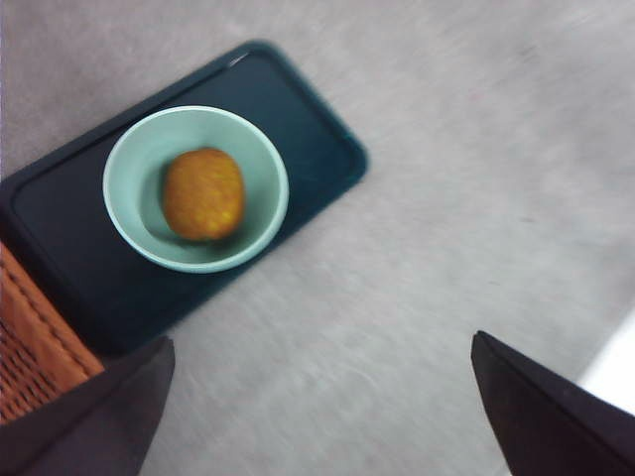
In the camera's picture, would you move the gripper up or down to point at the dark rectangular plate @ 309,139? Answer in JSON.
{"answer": "up"}
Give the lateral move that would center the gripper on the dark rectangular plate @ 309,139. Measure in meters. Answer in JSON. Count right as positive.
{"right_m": -0.016}
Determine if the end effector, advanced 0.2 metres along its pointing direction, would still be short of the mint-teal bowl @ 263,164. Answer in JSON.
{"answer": true}
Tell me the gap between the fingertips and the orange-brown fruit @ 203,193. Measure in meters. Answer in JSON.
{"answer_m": 0.229}
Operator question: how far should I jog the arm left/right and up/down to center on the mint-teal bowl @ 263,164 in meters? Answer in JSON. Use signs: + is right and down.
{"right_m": -0.048, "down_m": -0.004}
